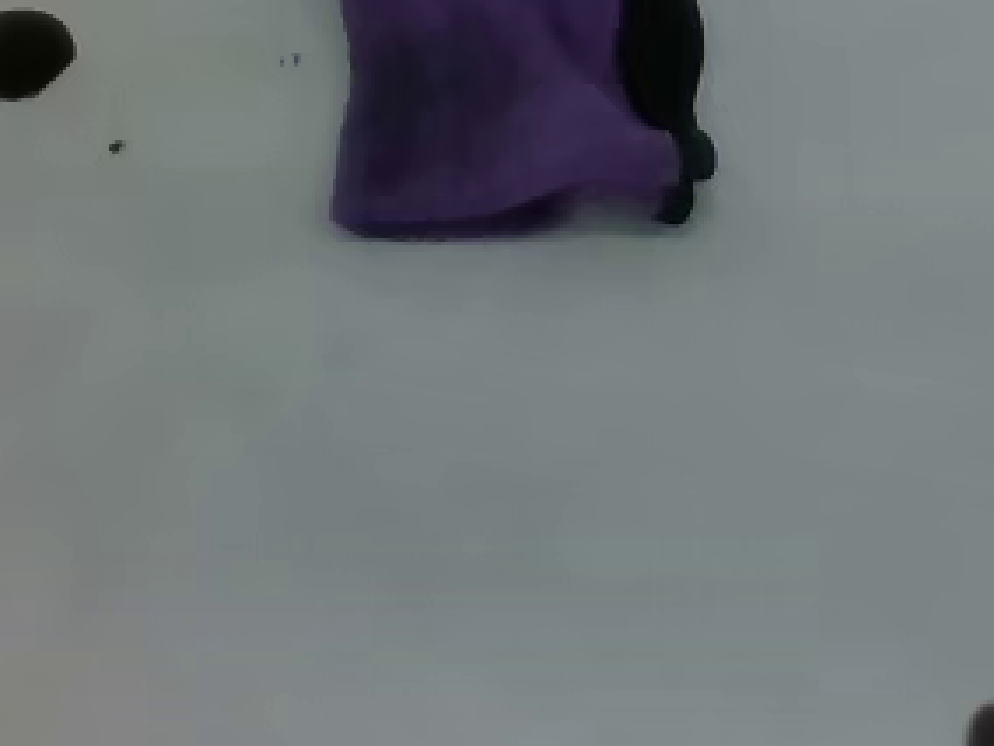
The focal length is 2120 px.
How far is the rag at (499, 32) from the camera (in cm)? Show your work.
True span ≈ 9.9 cm
Edge pixels: (343, 31), (700, 34)
Apparent span = √((700 - 343)² + (34 - 31)²) = 357 px
Depth = focal length × true span / apparent span = 2120 × 9.9 / 357 = 58.8 cm
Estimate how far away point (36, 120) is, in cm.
59.0
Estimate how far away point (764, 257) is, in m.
0.553
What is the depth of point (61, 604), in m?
0.514
